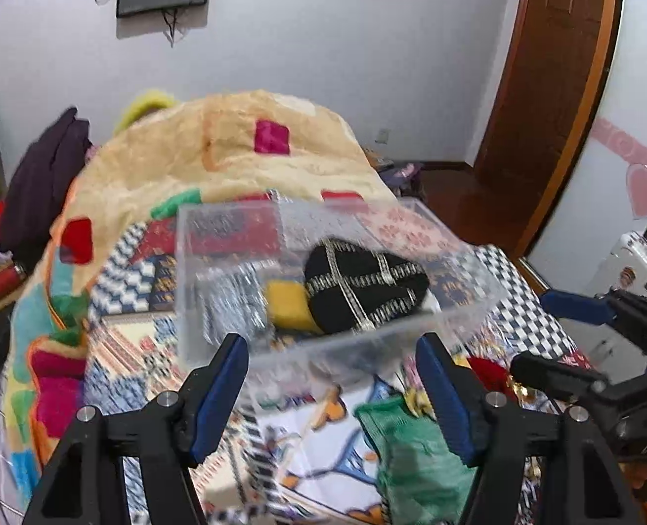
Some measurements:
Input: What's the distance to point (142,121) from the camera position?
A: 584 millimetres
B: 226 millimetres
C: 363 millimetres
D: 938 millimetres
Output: A
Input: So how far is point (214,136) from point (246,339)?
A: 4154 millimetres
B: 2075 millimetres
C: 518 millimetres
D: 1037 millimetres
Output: C
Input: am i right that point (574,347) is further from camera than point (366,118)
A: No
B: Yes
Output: A
